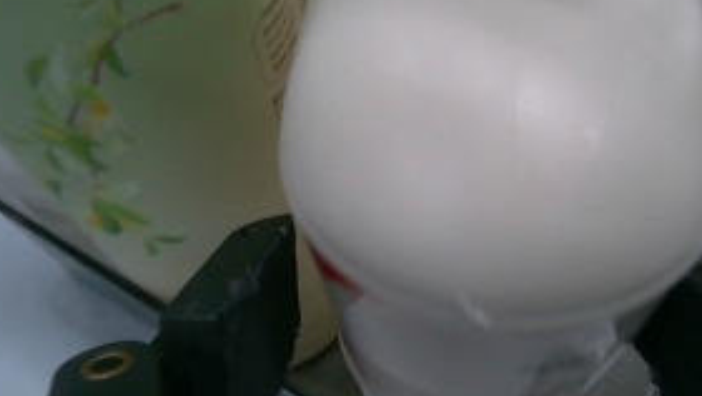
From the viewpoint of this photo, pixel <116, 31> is 99 millimetres away.
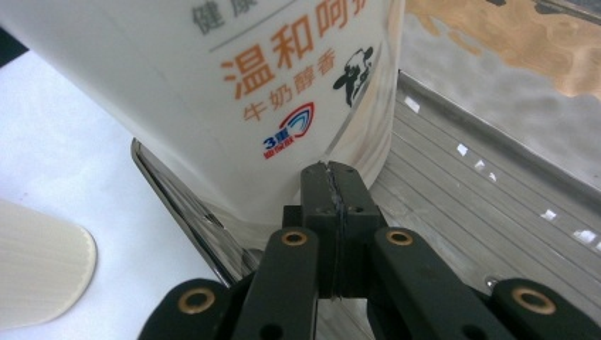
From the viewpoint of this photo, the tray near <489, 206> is 157 millimetres away.
